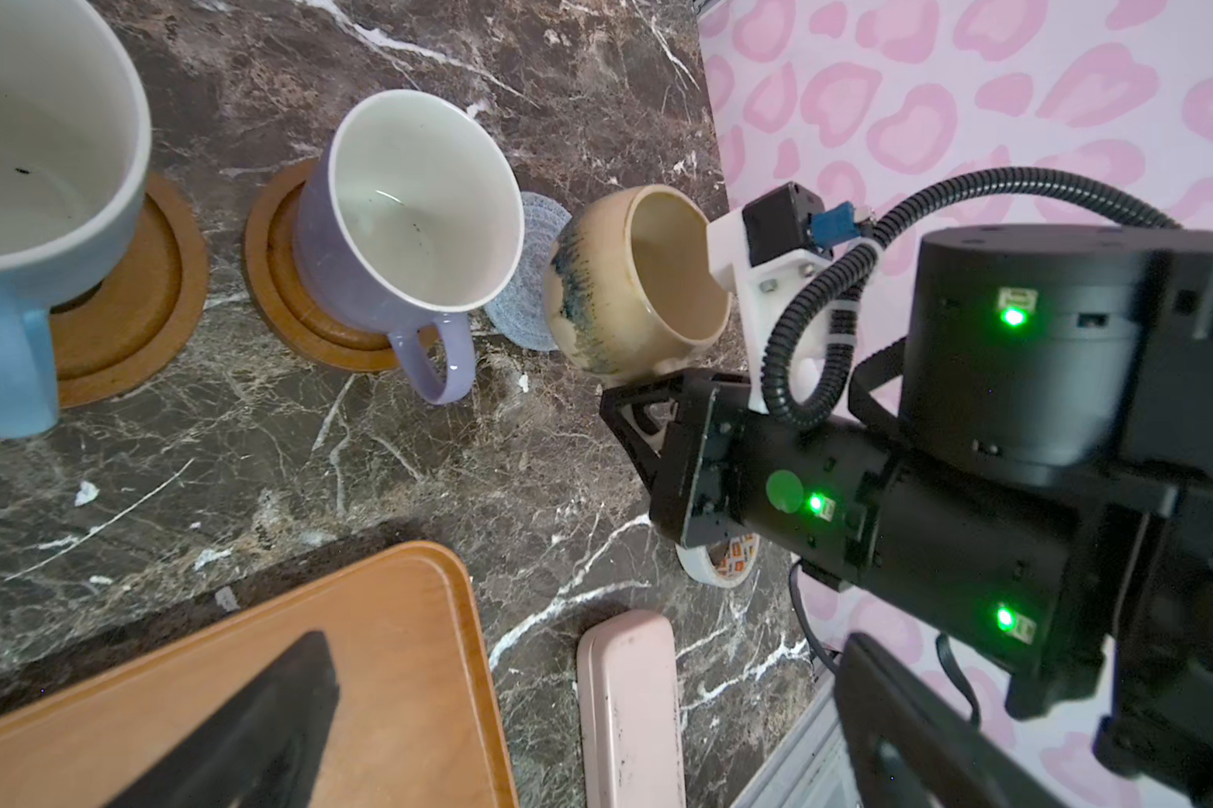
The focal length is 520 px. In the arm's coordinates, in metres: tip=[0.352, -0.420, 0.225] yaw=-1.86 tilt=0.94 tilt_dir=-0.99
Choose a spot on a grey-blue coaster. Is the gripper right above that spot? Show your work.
Grey-blue coaster: pixel (516, 315)
Going straight down, the gripper lands at: (281, 549)
Error right in the picture ≈ 0.123 m
Error up in the picture ≈ 0.129 m
Picture right, in the arm's axes = (cos(yaw), sin(yaw)) = (cos(-1.86), sin(-1.86)) = (-0.285, -0.958)
Picture up, in the arm's axes = (-sin(yaw), cos(yaw)) = (0.958, -0.285)
Move = error right × picture right + error up × picture up = 0.123 × (-0.285, -0.958) + 0.129 × (0.958, -0.285) = (0.089, -0.155) m
Goal = tip + move = (0.352, -0.420) + (0.089, -0.155) = (0.441, -0.575) m
Length of the move = √(0.089² + (-0.155)²) = 0.179 m
Lined up (within 0.02 m)? 0.179 ≥ 0.02, so no
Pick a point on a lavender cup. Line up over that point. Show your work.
Lavender cup: pixel (410, 222)
Going straight down, the gripper lands at: (281, 549)
Error right in the picture ≈ 0.044 m
Error up in the picture ≈ 0.163 m
Picture right, in the arm's axes = (cos(yaw), sin(yaw)) = (cos(-1.86), sin(-1.86)) = (-0.285, -0.958)
Picture up, in the arm's axes = (-sin(yaw), cos(yaw)) = (0.958, -0.285)
Move = error right × picture right + error up × picture up = 0.044 × (-0.285, -0.958) + 0.163 × (0.958, -0.285) = (0.144, -0.089) m
Goal = tip + move = (0.352, -0.420) + (0.144, -0.089) = (0.496, -0.509) m
Length of the move = √(0.144² + (-0.089)²) = 0.169 m
Lined up before the move (within 0.02 m)? 0.169 ≥ 0.02, so no
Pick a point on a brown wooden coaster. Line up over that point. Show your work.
Brown wooden coaster: pixel (290, 319)
Going straight down, the gripper lands at: (281, 549)
Error right in the picture ≈ -0.009 m
Error up in the picture ≈ 0.102 m
Picture right, in the arm's axes = (cos(yaw), sin(yaw)) = (cos(-1.86), sin(-1.86)) = (-0.285, -0.958)
Picture up, in the arm's axes = (-sin(yaw), cos(yaw)) = (0.958, -0.285)
Move = error right × picture right + error up × picture up = -0.009 × (-0.285, -0.958) + 0.102 × (0.958, -0.285) = (0.100, -0.020) m
Goal = tip + move = (0.352, -0.420) + (0.100, -0.020) = (0.452, -0.440) m
Length of the move = √(0.100² + (-0.020)²) = 0.102 m
Lined up before the move (within 0.02 m)? 0.102 ≥ 0.02, so no
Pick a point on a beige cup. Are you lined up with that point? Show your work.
Beige cup: pixel (629, 286)
Going straight down, the gripper lands at: (281, 549)
Error right in the picture ≈ 0.113 m
Error up in the picture ≈ 0.116 m
Picture right, in the arm's axes = (cos(yaw), sin(yaw)) = (cos(-1.86), sin(-1.86)) = (-0.285, -0.958)
Picture up, in the arm's axes = (-sin(yaw), cos(yaw)) = (0.958, -0.285)
Move = error right × picture right + error up × picture up = 0.113 × (-0.285, -0.958) + 0.116 × (0.958, -0.285) = (0.079, -0.141) m
Goal = tip + move = (0.352, -0.420) + (0.079, -0.141) = (0.431, -0.561) m
Length of the move = √(0.079² + (-0.141)²) = 0.162 m
Lined up (within 0.02 m)? 0.162 ≥ 0.02, so no
